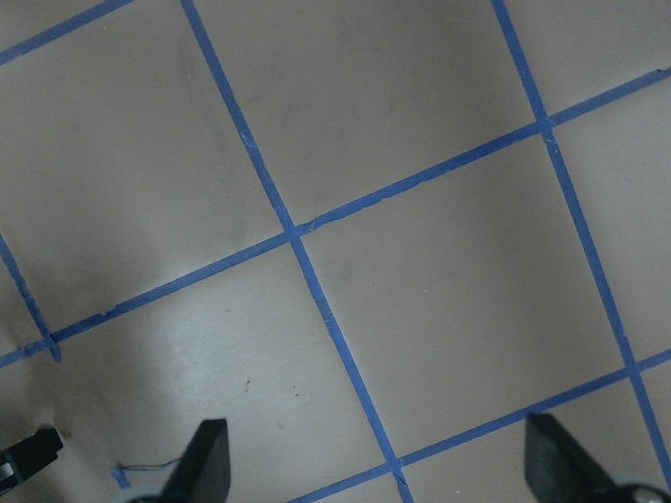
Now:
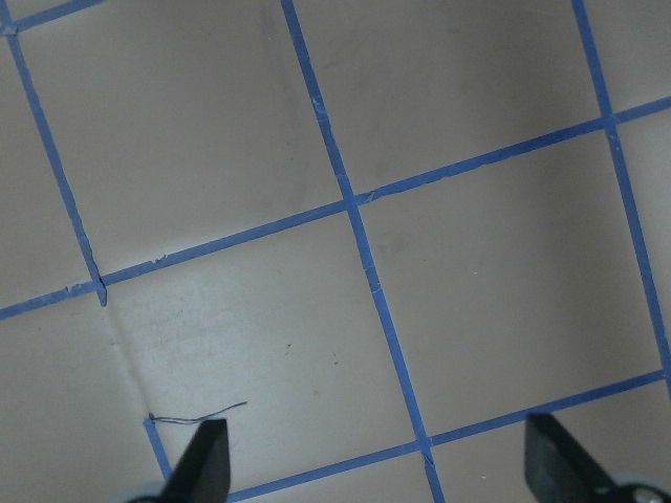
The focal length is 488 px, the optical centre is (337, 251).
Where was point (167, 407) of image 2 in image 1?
[134, 455]
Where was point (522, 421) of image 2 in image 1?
[490, 433]
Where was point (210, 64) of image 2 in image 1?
[133, 110]
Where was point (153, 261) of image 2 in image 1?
[101, 313]
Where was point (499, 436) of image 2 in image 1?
[469, 450]
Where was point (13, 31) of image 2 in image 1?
out of view
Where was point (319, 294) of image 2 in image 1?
[271, 329]
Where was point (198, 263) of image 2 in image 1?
[147, 310]
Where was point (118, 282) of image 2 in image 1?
[69, 337]
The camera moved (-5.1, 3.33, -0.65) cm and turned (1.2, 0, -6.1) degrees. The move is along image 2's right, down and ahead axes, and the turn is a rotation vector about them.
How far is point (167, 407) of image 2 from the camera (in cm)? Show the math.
Same point in image 1: (134, 455)
Lens distortion: small
Without the rotation = (134, 455) rotated by (-1.2, 0, 6.1) degrees = (111, 444)
Parallax in x = 111 - 167 = -56 px
Pixels from centre = 111 - 337 = -226 px
Depth = (focal length * move right - pixels from centre * move ahead) / parallax = (488 * (-5.1) - (-226) * (-0.65)) / (-56) = (-2488.8 - 146.9) / (-56) = -2635.7 / (-56) = 47.1 cm
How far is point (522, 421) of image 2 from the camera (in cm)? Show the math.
Same point in image 1: (490, 433)
Lens distortion: small
Without the rotation = (490, 433) rotated by (-1.2, 0, 6.1) degrees = (470, 460)
Parallax in x = 470 - 522 = -52 px
Pixels from centre = 470 - 337 = 133 px
Depth = (focal length * move right - pixels from centre * move ahead) / parallax = (488 * (-5.1) - 133 * (-0.65)) / (-52) = (-2488.8 - (-86.45)) / (-52) = -2402.35 / (-52) = 46.2 cm
